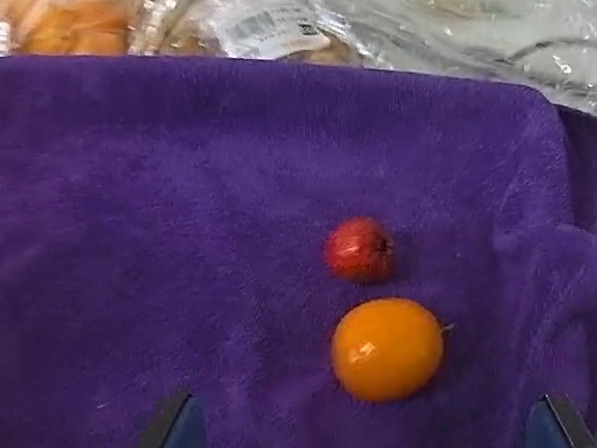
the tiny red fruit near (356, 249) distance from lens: 22 centimeters
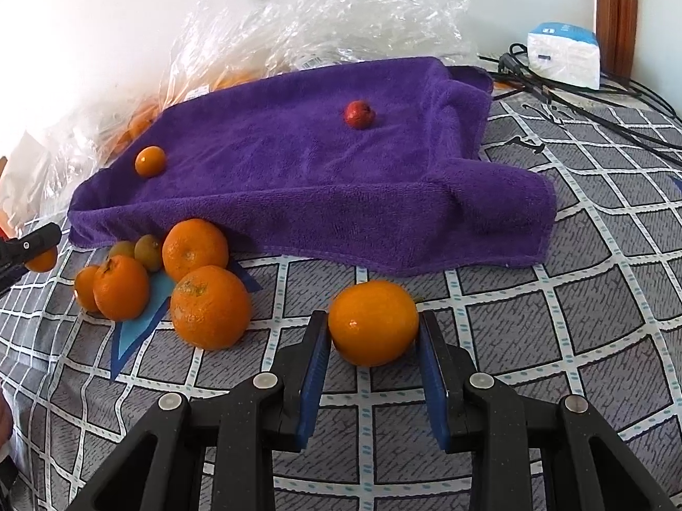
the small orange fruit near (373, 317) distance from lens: 10 centimeters
